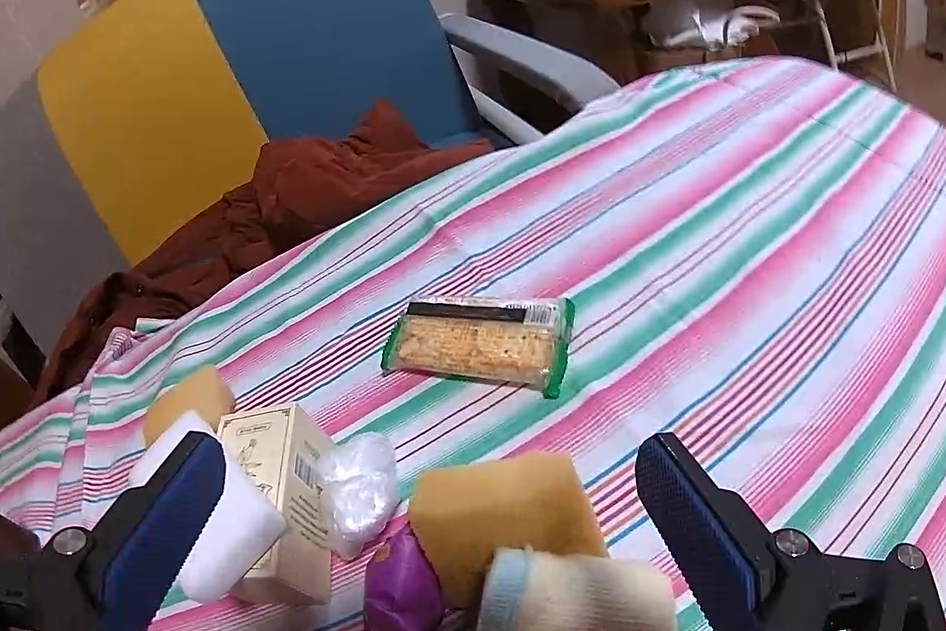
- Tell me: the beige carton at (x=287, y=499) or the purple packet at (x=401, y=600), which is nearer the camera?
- The purple packet
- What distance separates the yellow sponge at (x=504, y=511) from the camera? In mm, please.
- Approximately 166 millimeters
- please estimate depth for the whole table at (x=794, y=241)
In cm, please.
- Approximately 25.8 centimeters
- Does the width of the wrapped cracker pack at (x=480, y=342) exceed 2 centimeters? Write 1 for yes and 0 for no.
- 1
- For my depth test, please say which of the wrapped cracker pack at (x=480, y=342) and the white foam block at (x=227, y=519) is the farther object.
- The wrapped cracker pack
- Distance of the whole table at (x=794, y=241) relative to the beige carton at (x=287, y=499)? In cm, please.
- Approximately 33.3 centimeters
